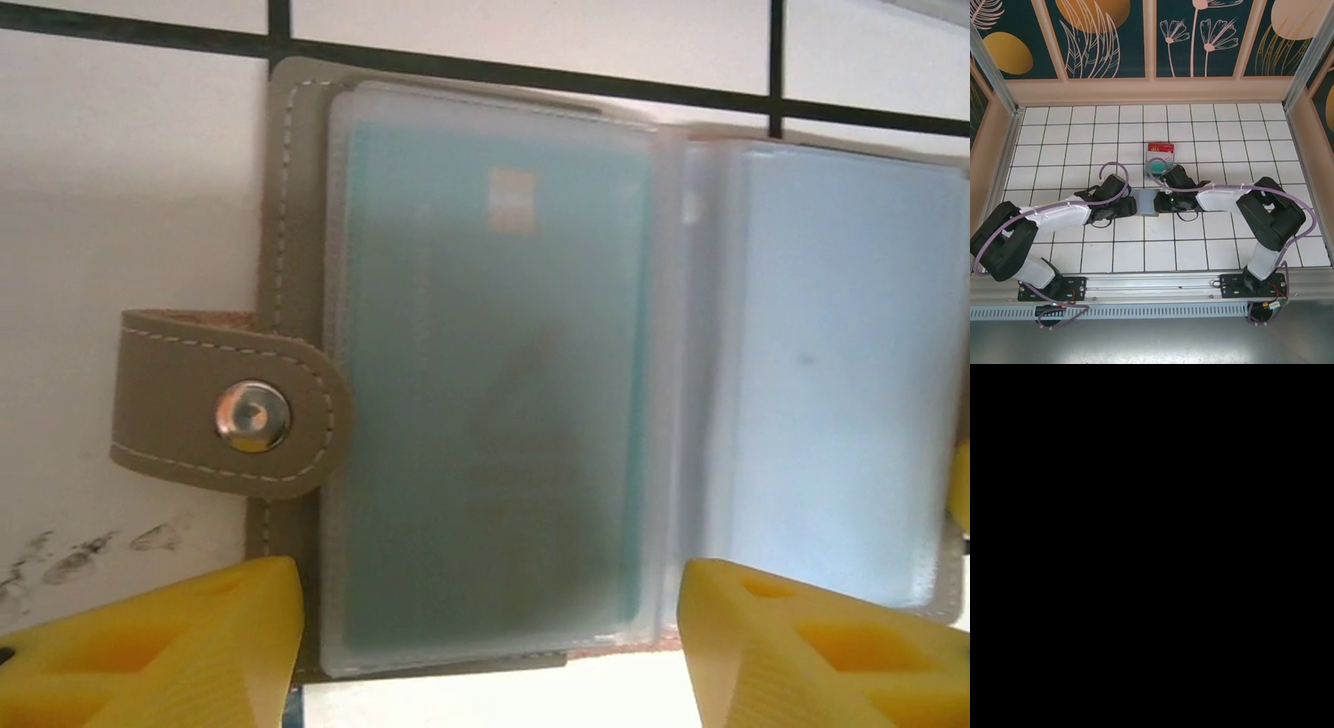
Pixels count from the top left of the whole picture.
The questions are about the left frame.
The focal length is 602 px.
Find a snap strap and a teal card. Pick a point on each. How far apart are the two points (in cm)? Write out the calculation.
Snap strap: at (229, 417), depth ≈ 8.7 cm
Teal card: at (485, 381), depth ≈ 10.3 cm
Offset across the image ≈ 3.8 cm
Depth offset = 10.3 - 8.7 = 1.6 cm
Straight-line distance = sqrt(offset across the image^2 + depth offset^2) = sqrt(3.8^2 + 1.6^2) = 4.1 cm
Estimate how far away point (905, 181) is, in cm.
12.6
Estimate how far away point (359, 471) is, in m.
0.099
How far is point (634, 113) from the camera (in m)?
0.117
